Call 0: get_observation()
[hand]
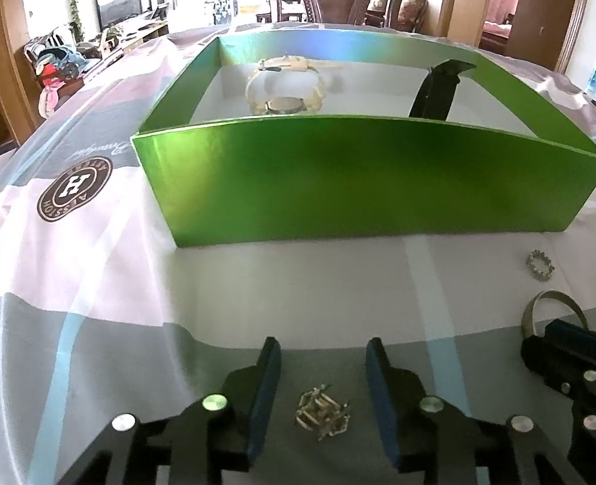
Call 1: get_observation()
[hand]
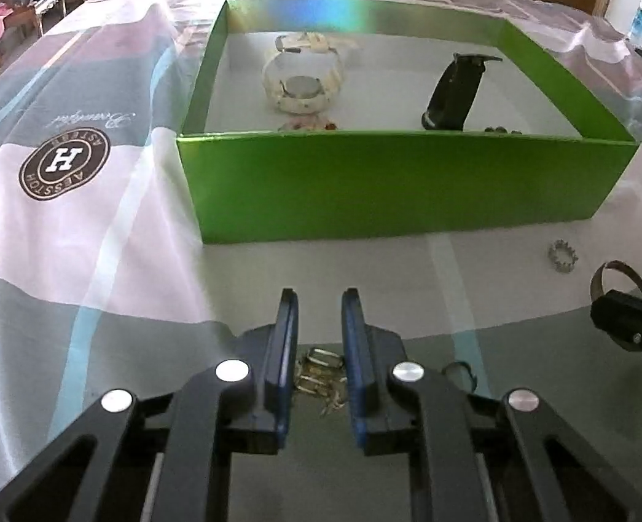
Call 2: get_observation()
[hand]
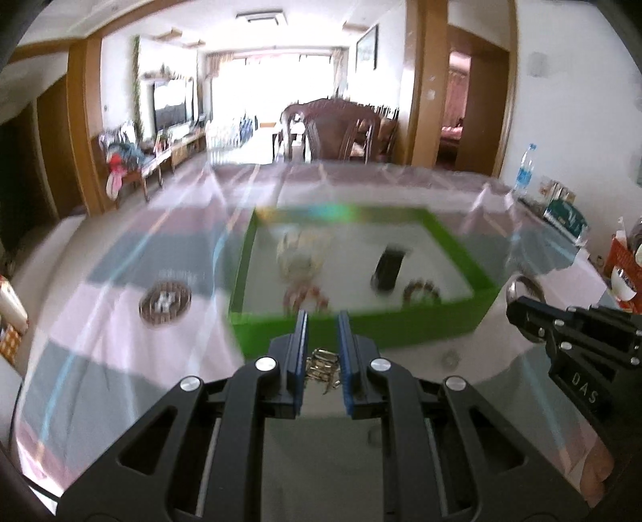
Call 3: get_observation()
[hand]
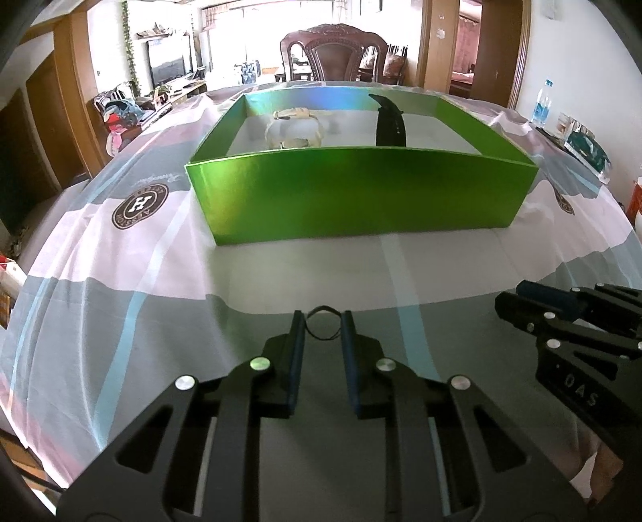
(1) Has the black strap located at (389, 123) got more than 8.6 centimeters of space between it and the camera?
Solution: Yes
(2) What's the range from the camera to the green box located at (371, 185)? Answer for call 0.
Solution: 14.0 centimeters
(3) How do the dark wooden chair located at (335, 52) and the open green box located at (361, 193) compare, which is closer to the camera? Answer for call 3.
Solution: The open green box
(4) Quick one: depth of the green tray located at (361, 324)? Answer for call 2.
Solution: 20.6 centimeters
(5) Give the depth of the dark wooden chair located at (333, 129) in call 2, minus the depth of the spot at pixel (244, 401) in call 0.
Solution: 93.4 centimeters
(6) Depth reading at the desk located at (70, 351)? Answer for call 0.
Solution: 12.4 centimeters
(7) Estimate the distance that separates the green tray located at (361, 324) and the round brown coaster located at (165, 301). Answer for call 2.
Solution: 26.0 centimeters
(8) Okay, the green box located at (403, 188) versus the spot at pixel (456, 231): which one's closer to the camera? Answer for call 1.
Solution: The green box located at (403, 188)
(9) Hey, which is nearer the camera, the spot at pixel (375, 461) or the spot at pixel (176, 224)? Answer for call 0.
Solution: The spot at pixel (375, 461)
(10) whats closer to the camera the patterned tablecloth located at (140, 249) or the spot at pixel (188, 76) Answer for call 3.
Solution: The patterned tablecloth located at (140, 249)
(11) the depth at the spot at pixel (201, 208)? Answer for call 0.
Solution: 14.4 centimeters
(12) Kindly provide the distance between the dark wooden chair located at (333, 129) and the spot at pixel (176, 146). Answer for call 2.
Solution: 340.7 centimeters
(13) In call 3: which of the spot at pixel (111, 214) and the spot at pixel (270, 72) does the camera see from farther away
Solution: The spot at pixel (270, 72)
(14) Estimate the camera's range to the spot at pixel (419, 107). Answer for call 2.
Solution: 190.3 centimeters
